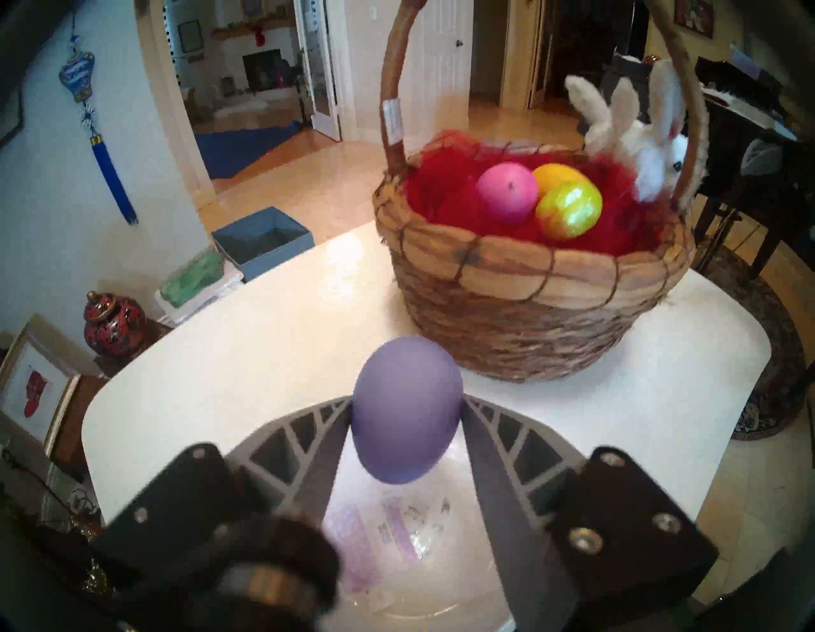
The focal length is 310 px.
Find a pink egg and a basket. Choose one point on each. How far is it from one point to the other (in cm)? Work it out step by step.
Pink egg: at (507, 185), depth ~ 18.5 cm
Basket: at (519, 310), depth ~ 17.3 cm
Offset in the image plane ~ 7.7 cm
Depth offset = 18.5 - 17.3 = 1.2 cm
Distance = sqrt(offset in the image plane**2 + depth offset**2) = sqrt(7.7**2 + 1.2**2) = 7.8 cm
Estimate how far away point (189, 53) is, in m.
3.73
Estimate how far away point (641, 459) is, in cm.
19.8
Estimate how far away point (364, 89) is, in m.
2.78
